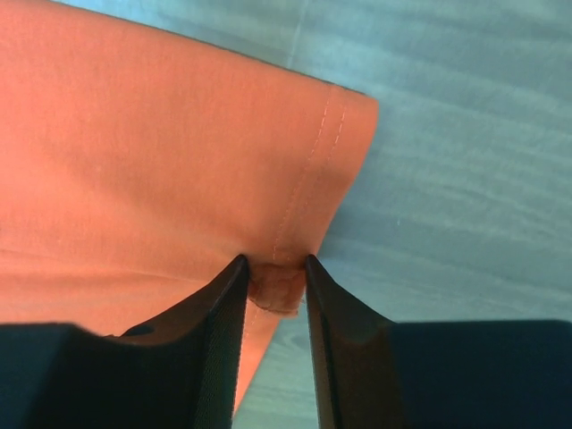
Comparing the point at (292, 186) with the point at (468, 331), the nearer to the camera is the point at (468, 331).
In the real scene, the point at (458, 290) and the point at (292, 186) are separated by 9.9 cm, point to point.
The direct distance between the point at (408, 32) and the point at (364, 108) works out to 2.8 cm.
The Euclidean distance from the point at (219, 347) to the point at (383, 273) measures 9.9 cm.
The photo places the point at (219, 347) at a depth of 8.4 cm.
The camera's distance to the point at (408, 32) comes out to 11.9 cm.
